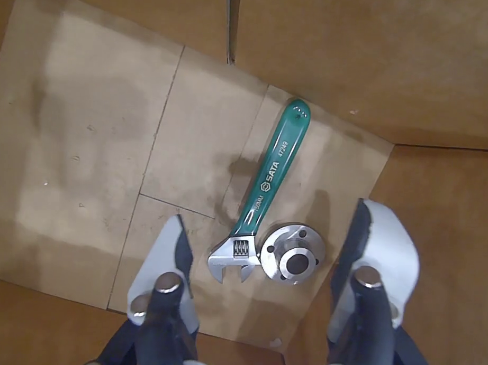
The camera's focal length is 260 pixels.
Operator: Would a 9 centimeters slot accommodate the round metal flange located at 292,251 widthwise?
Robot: Yes
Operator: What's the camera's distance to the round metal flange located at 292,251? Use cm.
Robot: 21.0
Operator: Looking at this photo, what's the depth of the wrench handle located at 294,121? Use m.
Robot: 0.182
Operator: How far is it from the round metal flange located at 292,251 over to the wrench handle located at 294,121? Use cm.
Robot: 10.1
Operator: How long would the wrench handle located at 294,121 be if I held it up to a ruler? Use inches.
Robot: 4.4
